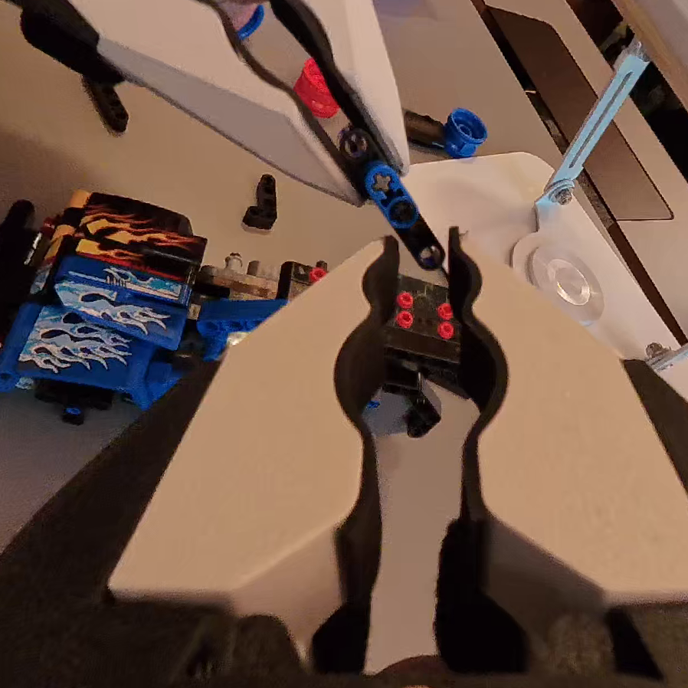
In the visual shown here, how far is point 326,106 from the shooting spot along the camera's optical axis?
1.222 feet

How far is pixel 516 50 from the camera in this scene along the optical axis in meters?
0.540

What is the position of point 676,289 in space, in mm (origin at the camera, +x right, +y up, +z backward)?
(270, 44, -464)

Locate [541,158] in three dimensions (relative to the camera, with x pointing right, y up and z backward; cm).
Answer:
(15.8, 14.8, -46.2)

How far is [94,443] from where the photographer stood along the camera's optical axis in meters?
0.243

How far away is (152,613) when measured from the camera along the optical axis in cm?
6.6

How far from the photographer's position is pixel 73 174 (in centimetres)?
29.2

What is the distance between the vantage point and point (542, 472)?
0.246 feet

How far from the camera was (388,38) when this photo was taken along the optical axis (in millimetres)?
457

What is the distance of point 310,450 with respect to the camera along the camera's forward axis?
81 millimetres

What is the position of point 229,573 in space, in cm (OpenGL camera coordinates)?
(-1.1, -2.4, -6.9)

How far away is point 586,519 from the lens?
0.227 feet
